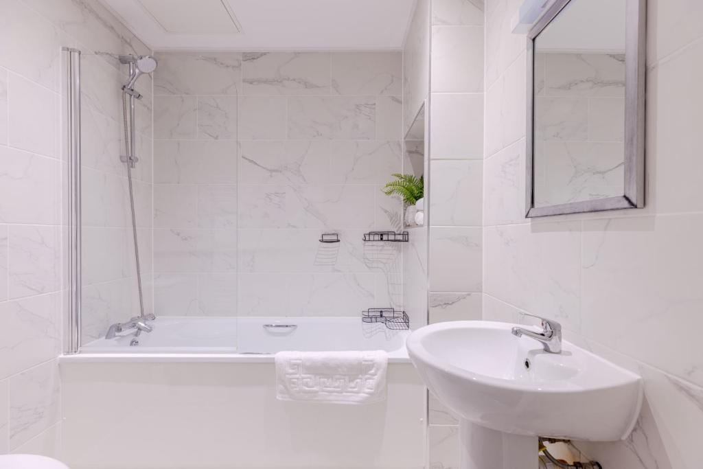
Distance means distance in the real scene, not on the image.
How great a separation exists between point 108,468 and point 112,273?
97 cm

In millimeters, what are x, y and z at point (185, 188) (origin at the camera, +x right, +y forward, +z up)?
(-1170, 2672, 323)

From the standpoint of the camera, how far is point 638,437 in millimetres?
873

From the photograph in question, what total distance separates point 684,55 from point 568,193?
453 mm

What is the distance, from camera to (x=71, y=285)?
6.23 ft

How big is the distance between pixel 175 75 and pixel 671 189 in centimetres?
284

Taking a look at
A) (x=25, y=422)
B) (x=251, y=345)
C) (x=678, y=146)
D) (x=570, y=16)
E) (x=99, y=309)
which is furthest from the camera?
(x=251, y=345)

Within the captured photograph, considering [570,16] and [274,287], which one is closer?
[570,16]

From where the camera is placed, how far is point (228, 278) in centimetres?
221

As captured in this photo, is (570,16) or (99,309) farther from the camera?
(99,309)

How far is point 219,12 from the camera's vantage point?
7.36ft

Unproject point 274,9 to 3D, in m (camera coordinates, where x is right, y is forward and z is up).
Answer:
(-0.45, 2.23, 1.32)

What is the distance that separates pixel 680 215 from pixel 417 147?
2.04 m

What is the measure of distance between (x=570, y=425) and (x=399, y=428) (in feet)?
3.81

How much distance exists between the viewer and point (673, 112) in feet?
2.55

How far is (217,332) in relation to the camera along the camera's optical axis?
81.7 inches

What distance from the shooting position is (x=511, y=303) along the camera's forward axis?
1.54m

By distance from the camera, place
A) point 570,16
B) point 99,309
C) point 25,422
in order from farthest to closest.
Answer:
point 99,309
point 25,422
point 570,16

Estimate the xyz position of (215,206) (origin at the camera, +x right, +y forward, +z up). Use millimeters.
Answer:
(-913, 2559, 189)

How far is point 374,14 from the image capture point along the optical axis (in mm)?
2293

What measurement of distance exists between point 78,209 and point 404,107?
2.07 m

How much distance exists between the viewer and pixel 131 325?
215 cm

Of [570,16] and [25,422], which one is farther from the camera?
[25,422]
